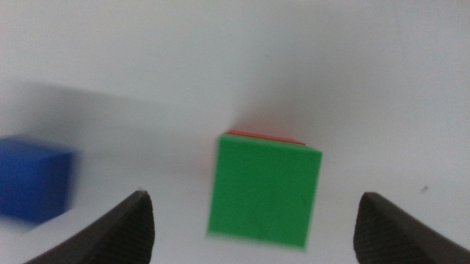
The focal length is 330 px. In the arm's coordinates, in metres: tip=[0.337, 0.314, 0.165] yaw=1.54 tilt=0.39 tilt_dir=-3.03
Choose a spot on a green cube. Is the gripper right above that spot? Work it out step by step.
Green cube: at (268, 169)
Spot straight below the gripper: (253, 197)
Error right in the image ~ 0.007 m
Error up in the image ~ 0.014 m
Image right, in the arm's axes = (cos(yaw), sin(yaw)) = (cos(1.54), sin(1.54)) = (0.031, 1.000)
Image up, in the arm's axes = (-sin(yaw), cos(yaw)) = (-1.000, 0.031)
Move = error right * image right + error up * image up = 0.007 * (0.031, 1.000) + 0.014 * (-1.000, 0.031) = (-0.014, 0.007) m
New position = tip + move = (0.337, 0.314) + (-0.014, 0.007) = (0.323, 0.321) m
Length of the move = sqrt((-0.014)**2 + 0.007**2) = 0.016 m
Lined up (within 0.02 m)? 0.016 < 0.02, so yes
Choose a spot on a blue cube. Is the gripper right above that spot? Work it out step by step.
Blue cube: at (37, 162)
Spot straight below the gripper: (253, 197)
Error right in the image ~ -0.141 m
Error up in the image ~ 0.013 m
Image right, in the arm's axes = (cos(yaw), sin(yaw)) = (cos(1.54), sin(1.54)) = (0.031, 1.000)
Image up, in the arm's axes = (-sin(yaw), cos(yaw)) = (-1.000, 0.031)
Move = error right * image right + error up * image up = -0.141 * (0.031, 1.000) + 0.013 * (-1.000, 0.031) = (-0.017, -0.141) m
New position = tip + move = (0.337, 0.314) + (-0.017, -0.141) = (0.320, 0.173) m
Length of the move = sqrt((-0.017)**2 + (-0.141)**2) = 0.142 m
Lined up (within 0.02 m)? 0.142 >= 0.02, so no
